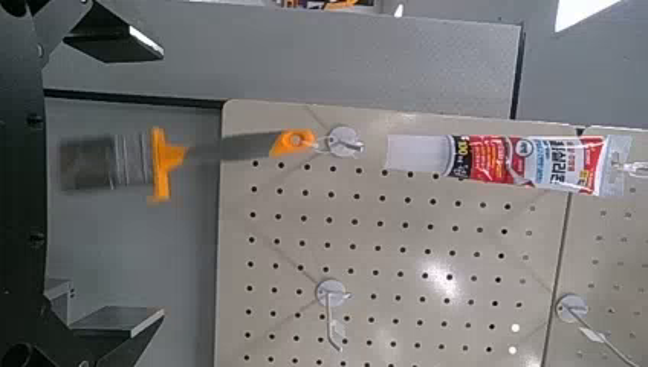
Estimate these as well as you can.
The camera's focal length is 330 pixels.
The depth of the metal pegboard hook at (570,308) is 15 inches.
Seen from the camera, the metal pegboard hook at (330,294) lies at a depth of 15 inches.
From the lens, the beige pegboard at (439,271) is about 15 inches away.
